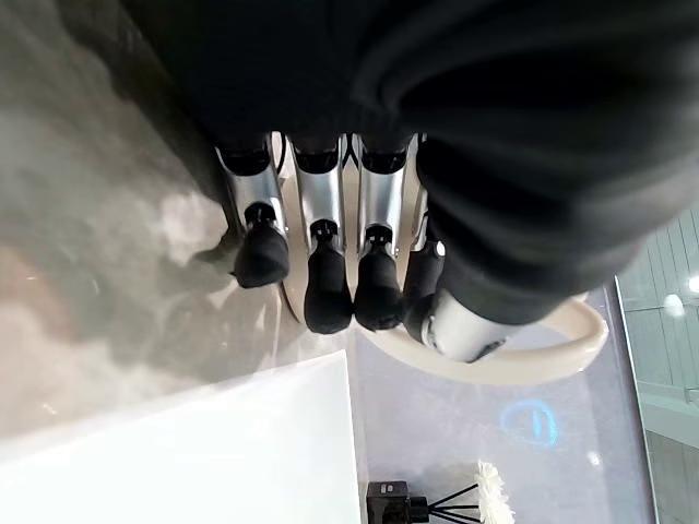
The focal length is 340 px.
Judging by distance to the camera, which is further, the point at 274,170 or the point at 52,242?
the point at 274,170

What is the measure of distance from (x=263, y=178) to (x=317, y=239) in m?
0.031

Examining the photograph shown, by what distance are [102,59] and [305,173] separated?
56 mm

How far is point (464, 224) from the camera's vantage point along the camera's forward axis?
6.8 centimetres

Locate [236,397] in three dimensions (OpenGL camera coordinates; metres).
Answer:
(-0.046, -0.046, -0.135)

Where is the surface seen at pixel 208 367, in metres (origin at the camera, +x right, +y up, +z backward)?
(-0.050, -0.030, -0.118)

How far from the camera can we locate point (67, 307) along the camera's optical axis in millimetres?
68

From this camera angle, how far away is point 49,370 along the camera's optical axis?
65 millimetres

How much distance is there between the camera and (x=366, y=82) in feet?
0.206

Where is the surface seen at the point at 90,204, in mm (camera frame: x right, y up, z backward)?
(-57, 16, -74)

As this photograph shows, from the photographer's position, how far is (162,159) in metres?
0.096

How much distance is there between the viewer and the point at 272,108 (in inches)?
2.90

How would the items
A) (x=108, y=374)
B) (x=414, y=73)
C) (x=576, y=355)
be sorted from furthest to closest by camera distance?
(x=576, y=355) → (x=108, y=374) → (x=414, y=73)

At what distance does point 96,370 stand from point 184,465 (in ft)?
0.150

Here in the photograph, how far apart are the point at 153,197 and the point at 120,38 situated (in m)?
0.036

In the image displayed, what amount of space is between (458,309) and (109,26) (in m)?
0.105

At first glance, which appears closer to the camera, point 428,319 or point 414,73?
point 414,73

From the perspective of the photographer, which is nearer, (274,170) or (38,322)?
(38,322)

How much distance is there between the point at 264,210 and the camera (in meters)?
0.113

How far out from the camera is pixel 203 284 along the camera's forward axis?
0.115m

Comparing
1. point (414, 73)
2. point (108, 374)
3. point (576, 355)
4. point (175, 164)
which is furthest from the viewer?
point (576, 355)

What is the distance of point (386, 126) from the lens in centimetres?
7.4

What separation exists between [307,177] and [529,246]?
0.075 m
